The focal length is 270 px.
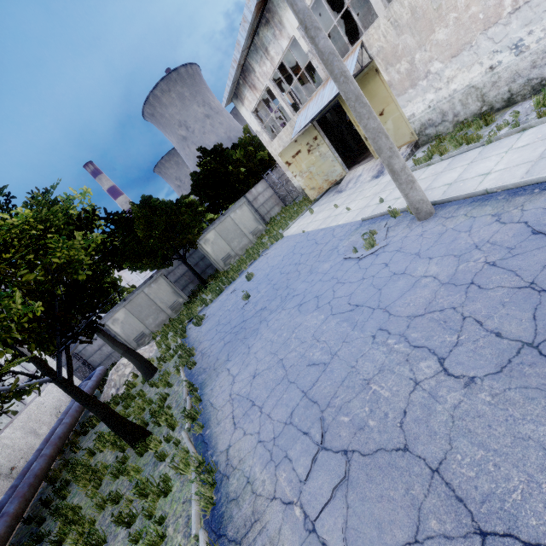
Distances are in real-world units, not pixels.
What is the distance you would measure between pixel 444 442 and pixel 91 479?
9765 millimetres

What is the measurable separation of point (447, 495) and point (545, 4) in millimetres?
12286

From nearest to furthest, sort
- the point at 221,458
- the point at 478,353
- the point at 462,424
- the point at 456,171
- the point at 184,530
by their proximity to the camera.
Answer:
1. the point at 462,424
2. the point at 478,353
3. the point at 184,530
4. the point at 221,458
5. the point at 456,171

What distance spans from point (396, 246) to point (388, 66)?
921cm

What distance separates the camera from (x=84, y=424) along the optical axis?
14.4 m

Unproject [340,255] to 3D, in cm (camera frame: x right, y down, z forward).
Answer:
(235, -61, 948)

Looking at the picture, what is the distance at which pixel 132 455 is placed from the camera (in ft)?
27.2

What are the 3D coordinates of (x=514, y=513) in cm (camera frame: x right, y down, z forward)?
(216, 215, 244)

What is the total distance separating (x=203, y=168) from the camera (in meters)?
26.9

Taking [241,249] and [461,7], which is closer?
[461,7]

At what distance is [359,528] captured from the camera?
3109 millimetres

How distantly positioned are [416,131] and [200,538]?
15767 mm

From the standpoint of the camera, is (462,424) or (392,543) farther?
(462,424)

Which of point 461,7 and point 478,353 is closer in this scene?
point 478,353

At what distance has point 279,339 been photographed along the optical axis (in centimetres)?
775

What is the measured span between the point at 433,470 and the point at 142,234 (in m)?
18.8

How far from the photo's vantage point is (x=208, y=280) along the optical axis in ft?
78.6

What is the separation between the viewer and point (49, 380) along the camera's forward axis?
7.45 metres

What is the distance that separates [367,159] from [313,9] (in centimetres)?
1139

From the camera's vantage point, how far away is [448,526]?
265 cm

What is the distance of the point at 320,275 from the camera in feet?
30.7

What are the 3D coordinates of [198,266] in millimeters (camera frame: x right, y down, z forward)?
(-7041, -604, 25750)

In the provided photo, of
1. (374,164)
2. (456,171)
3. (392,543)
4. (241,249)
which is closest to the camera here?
(392,543)
